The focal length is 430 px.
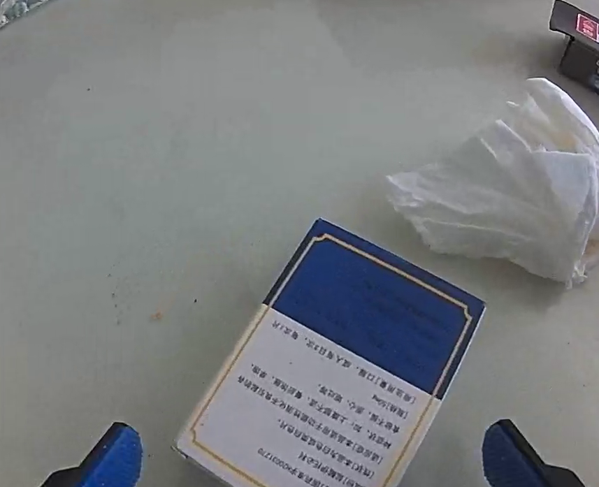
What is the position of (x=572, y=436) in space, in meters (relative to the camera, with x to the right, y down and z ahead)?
(0.096, 0.064, 0.117)

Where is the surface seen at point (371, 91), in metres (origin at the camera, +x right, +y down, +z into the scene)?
(0.034, -0.075, 0.198)

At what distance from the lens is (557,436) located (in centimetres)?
11.8

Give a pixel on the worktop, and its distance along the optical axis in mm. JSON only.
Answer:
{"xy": [35, 198], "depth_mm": 186}

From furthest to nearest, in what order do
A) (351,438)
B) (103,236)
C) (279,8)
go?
(279,8) → (103,236) → (351,438)

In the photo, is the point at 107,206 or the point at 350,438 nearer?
the point at 350,438

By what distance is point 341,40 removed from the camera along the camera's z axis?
22.0cm

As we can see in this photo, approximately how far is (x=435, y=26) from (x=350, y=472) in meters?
0.24

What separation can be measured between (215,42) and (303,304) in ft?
0.58

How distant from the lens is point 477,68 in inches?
8.06

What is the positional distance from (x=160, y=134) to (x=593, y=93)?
0.778ft

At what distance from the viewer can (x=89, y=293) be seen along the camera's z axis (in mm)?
158

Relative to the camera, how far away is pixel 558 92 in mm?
135

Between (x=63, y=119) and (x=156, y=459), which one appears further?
(x=63, y=119)

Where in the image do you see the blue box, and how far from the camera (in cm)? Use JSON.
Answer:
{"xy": [336, 379], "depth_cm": 11.3}

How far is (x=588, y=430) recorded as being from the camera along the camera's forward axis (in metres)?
0.12

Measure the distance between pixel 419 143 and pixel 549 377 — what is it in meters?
0.11

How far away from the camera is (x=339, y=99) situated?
19.6 cm

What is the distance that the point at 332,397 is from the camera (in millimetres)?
111
